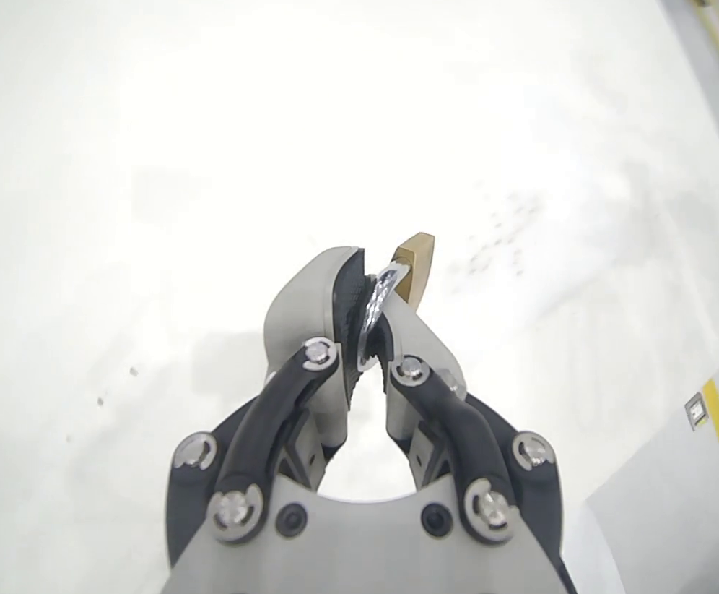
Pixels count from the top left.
Query: Let me know whether the point at (548, 93) is farther from the camera than 20 inches. (yes/no)
Result: no
Query: How much is the distance from the point at (548, 93) to the point at (603, 282)? Roughly is fine.
Result: 8 inches
Query: What's the range from the camera to the point at (55, 501)? Roughly is fine.
Result: 8 inches
Query: Which is closest to the camera between the point at (25, 54) and the point at (603, 282)?
Result: the point at (25, 54)
Query: Would you say the point at (548, 115) lies more than 6 inches from where the camera is? (yes/no)
Result: yes
